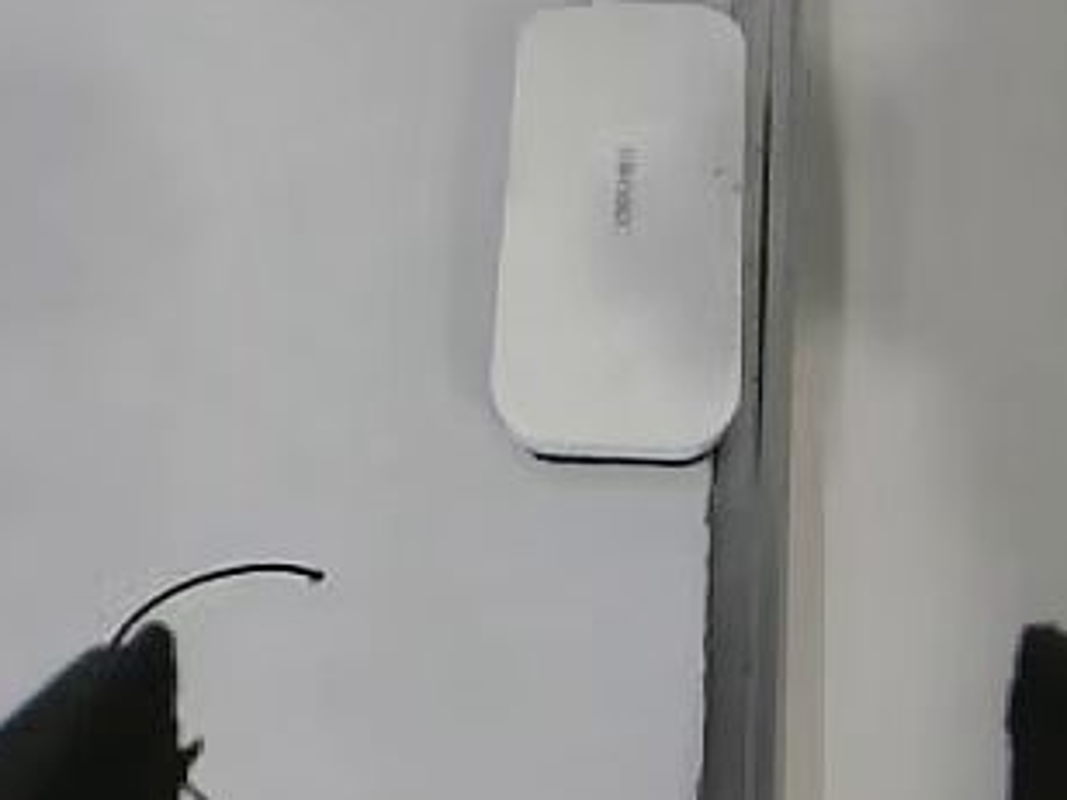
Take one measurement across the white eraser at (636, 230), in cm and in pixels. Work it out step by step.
Physical size ≈ 6.0 cm
Edges: (503, 228), (738, 233)
Apparent size = sqrt((738 - 503)^2 + (233 - 228)^2) = 235 px
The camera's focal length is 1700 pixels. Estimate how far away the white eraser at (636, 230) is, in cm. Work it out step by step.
Depth = focal length * physical size / apparent size = 1700 * 6.0 / 235 = 43.4 cm
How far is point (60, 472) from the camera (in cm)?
43.0
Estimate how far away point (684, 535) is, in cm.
42.3
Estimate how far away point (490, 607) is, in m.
0.41
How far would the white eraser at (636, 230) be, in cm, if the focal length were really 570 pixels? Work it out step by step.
Depth = focal length * physical size / apparent size = 570 * 6.0 / 235 = 14.6 cm
